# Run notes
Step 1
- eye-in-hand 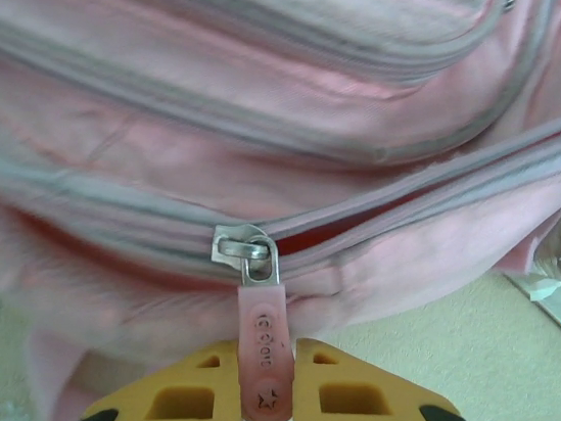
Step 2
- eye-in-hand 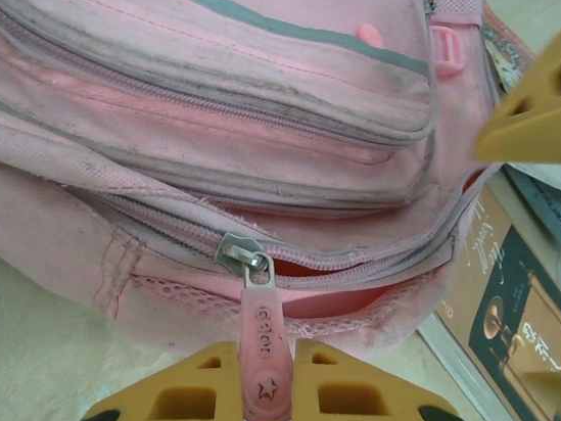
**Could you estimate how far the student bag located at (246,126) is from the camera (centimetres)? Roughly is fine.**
About 15 cm

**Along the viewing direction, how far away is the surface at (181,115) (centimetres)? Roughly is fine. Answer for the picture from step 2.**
About 14 cm

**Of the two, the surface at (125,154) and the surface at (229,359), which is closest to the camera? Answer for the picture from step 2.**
The surface at (229,359)

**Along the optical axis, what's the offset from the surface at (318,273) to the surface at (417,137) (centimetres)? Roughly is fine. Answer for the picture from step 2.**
About 7 cm

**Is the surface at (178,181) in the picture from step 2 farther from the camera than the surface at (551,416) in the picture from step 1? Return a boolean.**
False

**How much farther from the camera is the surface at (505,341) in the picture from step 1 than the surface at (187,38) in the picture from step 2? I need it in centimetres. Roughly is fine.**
4 cm

